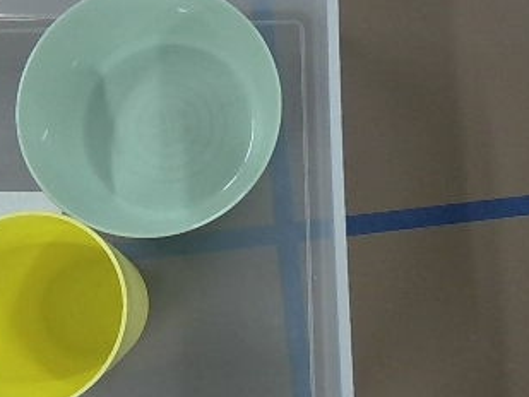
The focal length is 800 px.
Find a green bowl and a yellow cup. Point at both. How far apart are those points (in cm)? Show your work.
Green bowl: pixel (149, 106), depth: about 40.5 cm
Yellow cup: pixel (35, 308), depth: about 37.7 cm
Difference across the image: about 10.9 cm
Depth difference = 40.5 - 37.7 = 2.8 cm
Straight-line distance = sqrt(difference across the image^2 + depth difference^2) = sqrt(10.9^2 + 2.8^2) = 11.3 cm
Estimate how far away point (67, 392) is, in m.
0.321
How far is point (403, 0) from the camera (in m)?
0.417
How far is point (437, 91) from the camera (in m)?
0.409
